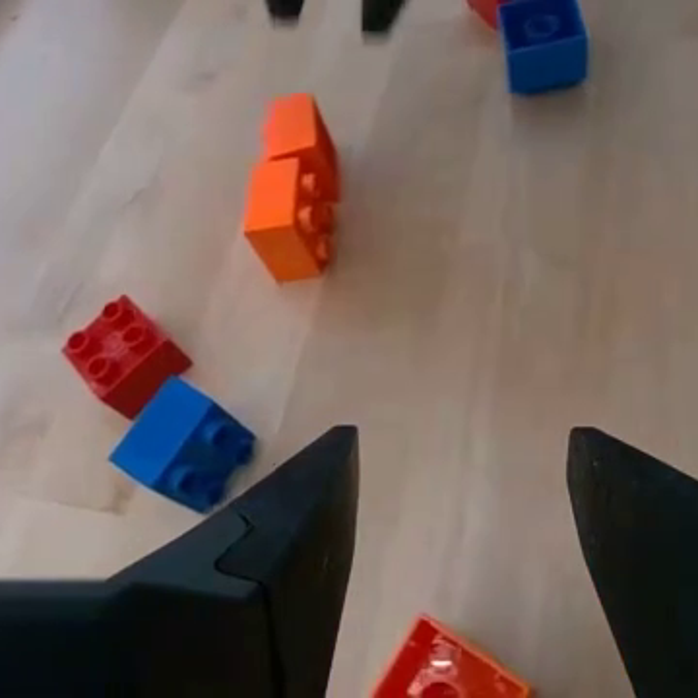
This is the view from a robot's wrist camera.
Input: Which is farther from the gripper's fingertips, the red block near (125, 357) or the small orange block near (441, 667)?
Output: The red block.
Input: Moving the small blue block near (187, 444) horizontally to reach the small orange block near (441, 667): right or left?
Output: Right.
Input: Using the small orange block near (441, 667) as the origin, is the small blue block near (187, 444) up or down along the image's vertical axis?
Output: Up.
